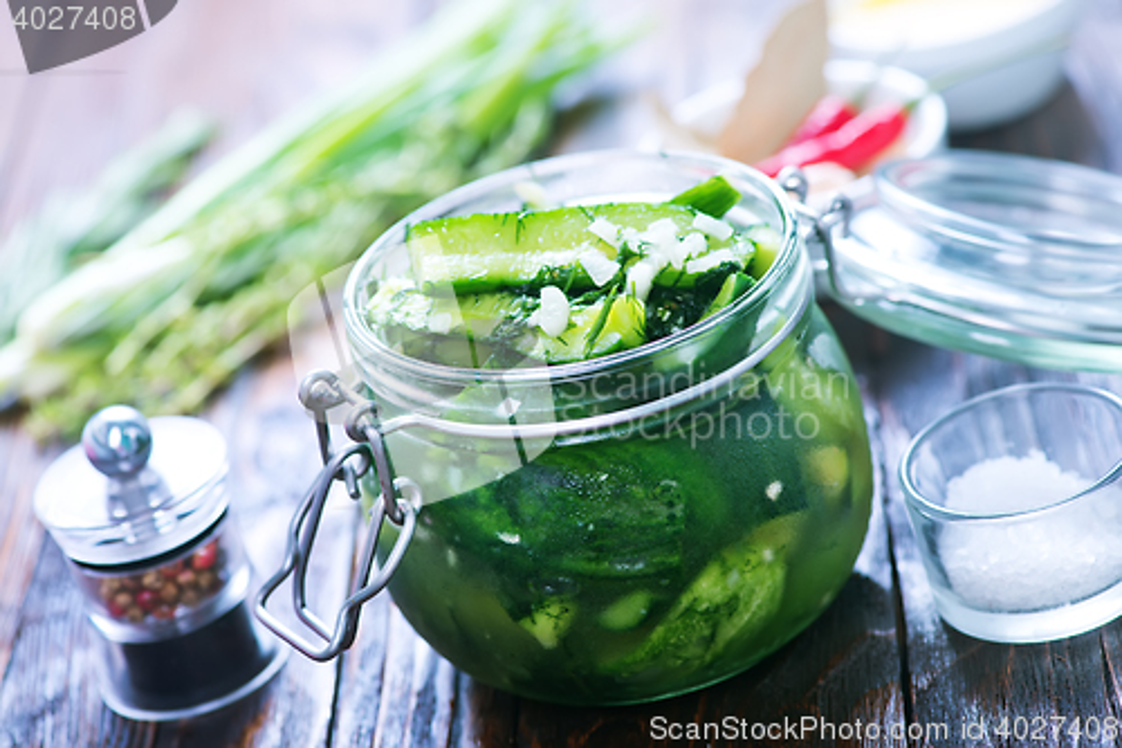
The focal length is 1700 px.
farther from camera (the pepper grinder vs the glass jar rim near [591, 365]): the pepper grinder
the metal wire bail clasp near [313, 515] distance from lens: 36.6 centimetres
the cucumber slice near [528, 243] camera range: 37.6 centimetres
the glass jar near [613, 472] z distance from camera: 35.7 centimetres
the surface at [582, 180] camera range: 42.8 centimetres
